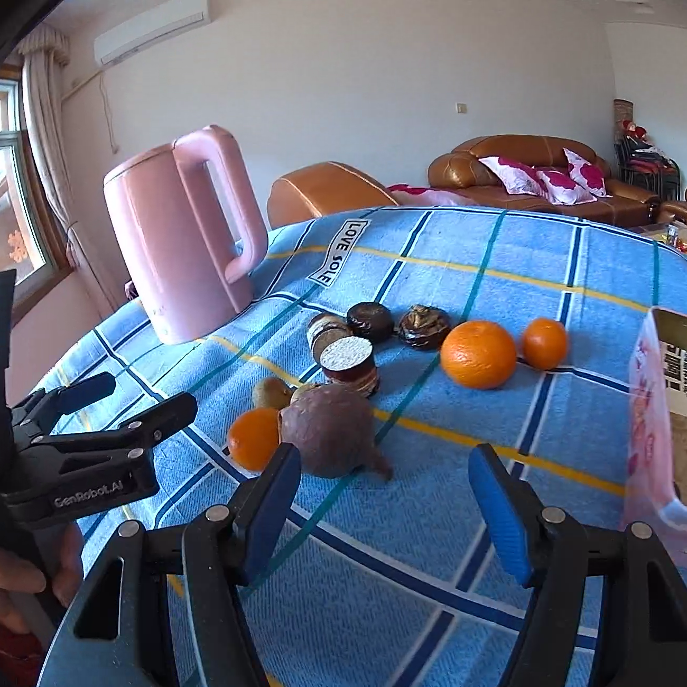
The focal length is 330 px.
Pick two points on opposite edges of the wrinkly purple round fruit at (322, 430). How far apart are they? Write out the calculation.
Actual span ≈ 4.6 cm
Opposite edges: (279, 430), (375, 431)
Span in pixels = √((375 - 279)² + (431 - 430)²) = 96 px
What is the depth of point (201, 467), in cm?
17.4
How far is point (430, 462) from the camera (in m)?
0.163
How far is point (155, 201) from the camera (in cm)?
23.0
